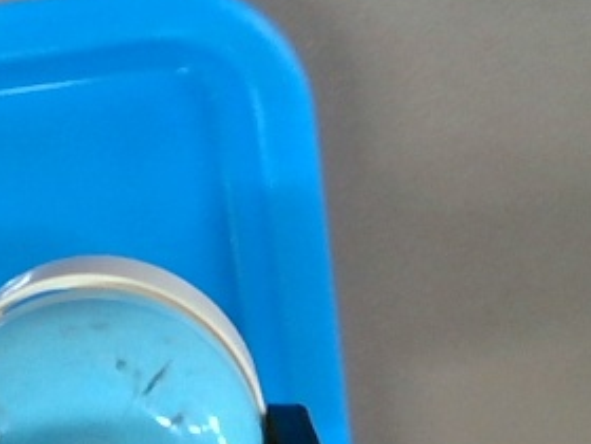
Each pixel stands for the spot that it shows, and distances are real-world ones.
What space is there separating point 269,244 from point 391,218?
0.046 meters

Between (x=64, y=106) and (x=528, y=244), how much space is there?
5.38 inches

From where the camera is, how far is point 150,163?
0.228 meters

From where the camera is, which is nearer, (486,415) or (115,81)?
(115,81)

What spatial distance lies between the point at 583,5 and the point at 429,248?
0.077 m

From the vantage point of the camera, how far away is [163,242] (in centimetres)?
23.5

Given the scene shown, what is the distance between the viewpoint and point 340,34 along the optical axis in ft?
0.740

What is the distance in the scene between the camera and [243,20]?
0.628ft

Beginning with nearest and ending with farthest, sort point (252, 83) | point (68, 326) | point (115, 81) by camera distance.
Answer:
point (68, 326) → point (252, 83) → point (115, 81)

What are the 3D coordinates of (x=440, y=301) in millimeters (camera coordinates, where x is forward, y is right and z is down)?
(250, 40, 22)

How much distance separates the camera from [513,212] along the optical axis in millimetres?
244

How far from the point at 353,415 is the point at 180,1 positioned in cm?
13.7

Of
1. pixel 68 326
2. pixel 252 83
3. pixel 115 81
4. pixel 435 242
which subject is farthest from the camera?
pixel 435 242

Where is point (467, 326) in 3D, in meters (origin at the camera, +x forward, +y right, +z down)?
(0.252, 0.048, 0.029)

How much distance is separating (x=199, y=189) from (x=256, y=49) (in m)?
0.052

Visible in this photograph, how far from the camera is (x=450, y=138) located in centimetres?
23.6

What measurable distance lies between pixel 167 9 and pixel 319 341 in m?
0.092

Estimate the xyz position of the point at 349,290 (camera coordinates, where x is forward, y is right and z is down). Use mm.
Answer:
(247, 15, 19)

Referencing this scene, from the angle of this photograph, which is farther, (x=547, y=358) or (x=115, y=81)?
(x=547, y=358)

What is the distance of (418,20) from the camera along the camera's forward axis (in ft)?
0.742

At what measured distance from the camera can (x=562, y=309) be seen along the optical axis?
25.3 cm

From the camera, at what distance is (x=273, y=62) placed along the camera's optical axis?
0.195 meters
